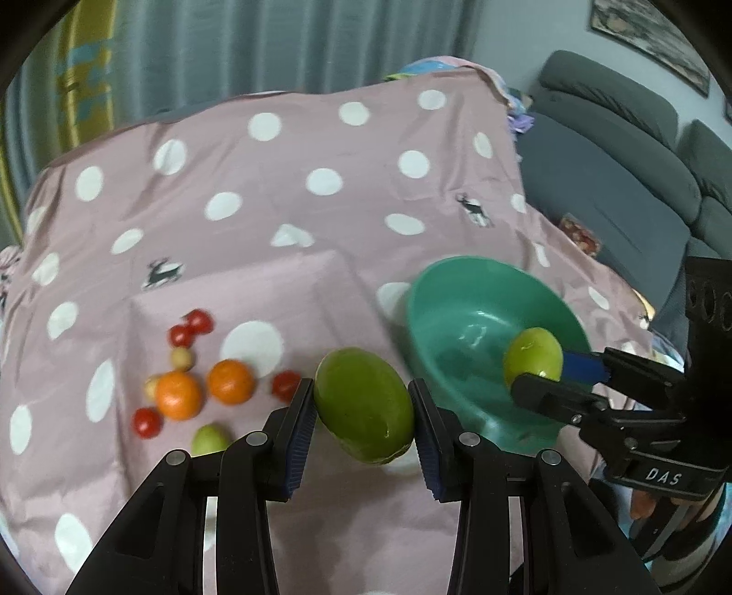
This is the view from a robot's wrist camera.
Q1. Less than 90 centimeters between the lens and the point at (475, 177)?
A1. yes

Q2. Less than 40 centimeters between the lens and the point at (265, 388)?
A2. yes

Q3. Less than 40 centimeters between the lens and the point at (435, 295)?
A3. yes

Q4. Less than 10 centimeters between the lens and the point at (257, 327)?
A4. no

